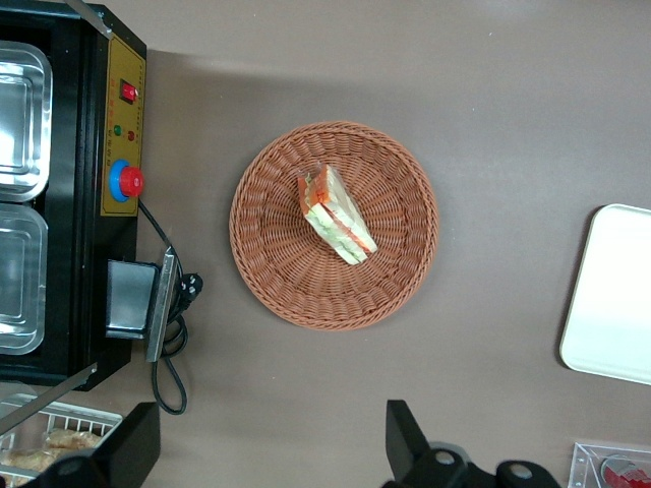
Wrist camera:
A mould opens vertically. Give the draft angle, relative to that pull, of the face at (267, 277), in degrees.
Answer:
41 degrees
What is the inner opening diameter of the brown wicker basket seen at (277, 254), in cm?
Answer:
27 centimetres
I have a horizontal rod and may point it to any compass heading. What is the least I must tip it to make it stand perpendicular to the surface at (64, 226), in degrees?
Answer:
90 degrees
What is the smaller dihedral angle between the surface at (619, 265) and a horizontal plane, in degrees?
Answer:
0 degrees
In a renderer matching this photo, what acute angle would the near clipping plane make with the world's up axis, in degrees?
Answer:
87 degrees
